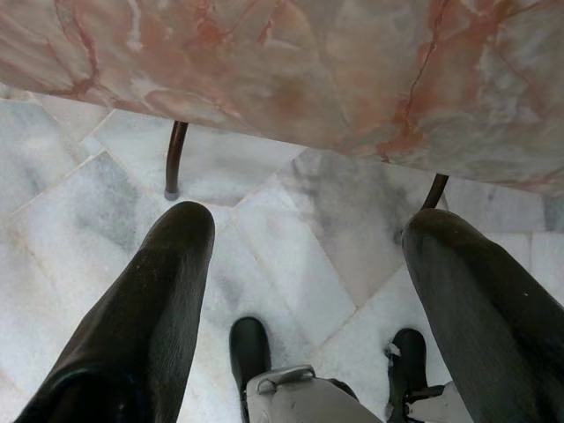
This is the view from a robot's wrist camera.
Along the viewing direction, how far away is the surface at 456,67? ~31.5 centimeters.
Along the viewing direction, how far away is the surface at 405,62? ~31.6 centimeters.
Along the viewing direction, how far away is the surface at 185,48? ~33.4 centimeters.
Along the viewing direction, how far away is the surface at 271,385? ~39.4 centimeters.
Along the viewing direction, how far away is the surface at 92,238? ~64.5 centimeters.
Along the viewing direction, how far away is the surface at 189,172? ~69.0 centimeters.
